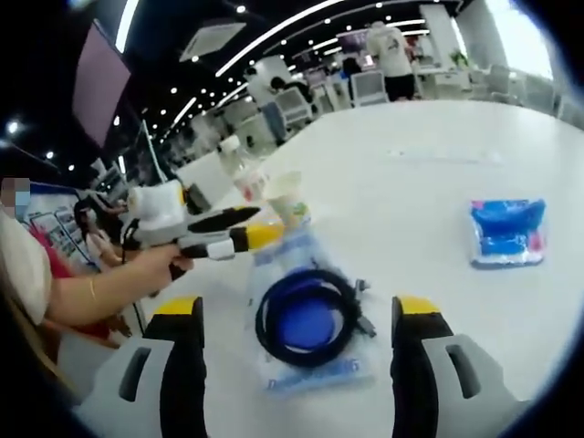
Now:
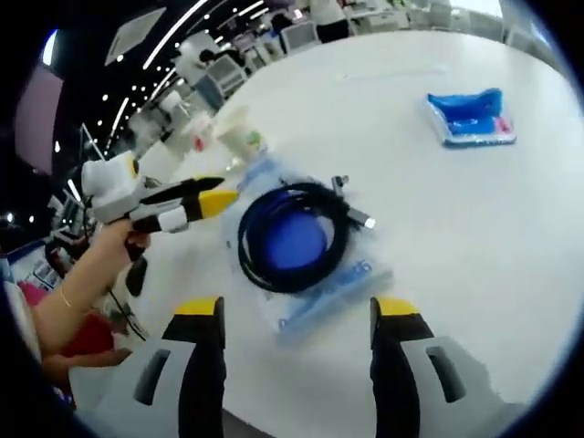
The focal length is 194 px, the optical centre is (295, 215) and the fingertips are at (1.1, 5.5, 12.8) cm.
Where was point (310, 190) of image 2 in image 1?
[335, 284]
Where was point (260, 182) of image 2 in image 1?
[294, 255]
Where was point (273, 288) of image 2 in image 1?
[274, 355]
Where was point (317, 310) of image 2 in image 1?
[303, 387]
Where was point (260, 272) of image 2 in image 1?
[269, 340]
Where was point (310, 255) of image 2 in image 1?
[314, 340]
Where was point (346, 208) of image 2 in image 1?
[358, 314]
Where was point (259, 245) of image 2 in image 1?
[275, 318]
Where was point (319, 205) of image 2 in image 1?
[338, 300]
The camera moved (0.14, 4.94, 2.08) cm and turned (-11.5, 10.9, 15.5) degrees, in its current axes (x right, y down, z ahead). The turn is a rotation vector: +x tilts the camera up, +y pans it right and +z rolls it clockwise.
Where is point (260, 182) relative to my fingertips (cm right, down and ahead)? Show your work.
Same point in image 1: (294, 255)
Lens distortion: small
Without the rotation = (294, 255) rotated by (11.5, -10.9, -15.5) degrees = (263, 220)
Parallax in y = 220 − 182 = 38 px
Pixels from centre = 220 − 215 = 5 px
Depth = (focal length × move down − pixels from centre × move ahead) / parallax = (194 × 4.94 − 5 × 2.08) / 38 = (958.36 − 10.4) / 38 = 947.96 / 38 = 24.9 cm
Right of the camera = (x − centre x) × depth / focal length = (260 − 295) × 24.9 / 194 = -4.5 cm
Down from the camera = (y − centre y) × depth / focal length = (182 − 215) × 24.9 / 194 = -4.2 cm
Offset = (right, down, depth) − fingertips = (-4.5, -4.2, 24.9) − (1.1, 5.5, 12.8) = (-5.6, -9.7, 12.1) cm
Is that point where the fingertips would close? no
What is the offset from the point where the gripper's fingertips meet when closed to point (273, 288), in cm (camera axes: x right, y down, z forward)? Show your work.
Same point in image 1: (274, 355)
Lens distortion: too large to triangulate
Estimated depth ≈ 16.0 cm
Right of the camera ≈ -2.0 cm
Down from the camera ≈ 6.4 cm
Offset = (right, down, depth) − fingertips = (-2.0, 6.4, 16.0) − (1.1, 5.5, 12.8) = (-3.1, 0.9, 3.2) cm
Is that point where the fingertips would close? no
